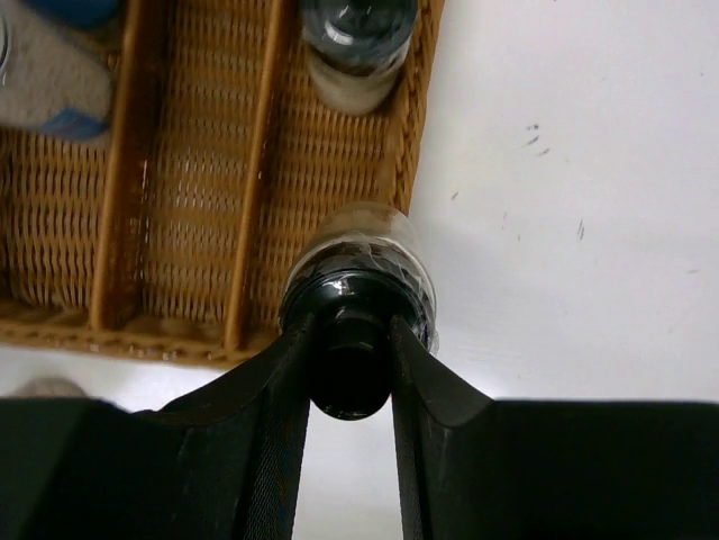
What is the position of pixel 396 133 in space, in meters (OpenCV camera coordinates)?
(0.019, -0.095, 0.313)

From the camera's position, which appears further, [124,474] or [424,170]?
[424,170]

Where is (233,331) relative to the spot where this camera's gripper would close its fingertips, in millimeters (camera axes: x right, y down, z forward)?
(-84, 23, 140)

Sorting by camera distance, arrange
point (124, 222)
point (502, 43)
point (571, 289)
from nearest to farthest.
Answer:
point (124, 222)
point (502, 43)
point (571, 289)

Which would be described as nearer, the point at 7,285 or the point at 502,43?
the point at 7,285

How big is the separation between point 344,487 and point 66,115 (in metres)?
0.342

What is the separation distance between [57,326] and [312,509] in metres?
0.249

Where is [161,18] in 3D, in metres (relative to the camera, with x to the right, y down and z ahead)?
(-0.141, -0.169, 0.296)

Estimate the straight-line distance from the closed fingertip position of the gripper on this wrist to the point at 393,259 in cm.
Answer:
2.8

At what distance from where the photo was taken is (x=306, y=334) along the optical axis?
122 mm

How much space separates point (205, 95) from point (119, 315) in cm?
16.9

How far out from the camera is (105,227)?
0.272 metres

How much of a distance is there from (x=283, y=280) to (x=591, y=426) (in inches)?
12.62

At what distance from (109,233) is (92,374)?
13.5 centimetres

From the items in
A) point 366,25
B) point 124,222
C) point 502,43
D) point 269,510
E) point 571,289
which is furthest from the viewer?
point 571,289

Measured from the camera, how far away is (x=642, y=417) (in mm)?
34

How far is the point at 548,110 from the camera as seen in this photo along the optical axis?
14.35 inches

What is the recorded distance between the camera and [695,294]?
404 millimetres

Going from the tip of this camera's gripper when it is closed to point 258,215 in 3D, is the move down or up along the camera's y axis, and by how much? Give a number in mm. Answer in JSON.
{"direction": "up", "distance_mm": 57}

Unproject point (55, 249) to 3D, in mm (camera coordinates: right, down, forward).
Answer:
(-231, -13, 321)

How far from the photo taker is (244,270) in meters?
0.288

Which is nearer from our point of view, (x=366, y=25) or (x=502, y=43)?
(x=366, y=25)

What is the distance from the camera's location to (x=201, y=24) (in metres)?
0.316

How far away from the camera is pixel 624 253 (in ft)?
1.278

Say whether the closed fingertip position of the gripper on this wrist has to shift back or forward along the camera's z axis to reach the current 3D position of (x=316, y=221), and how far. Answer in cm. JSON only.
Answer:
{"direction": "forward", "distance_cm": 19.3}

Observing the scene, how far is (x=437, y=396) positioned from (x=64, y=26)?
341 millimetres

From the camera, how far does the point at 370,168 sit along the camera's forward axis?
13.50 inches
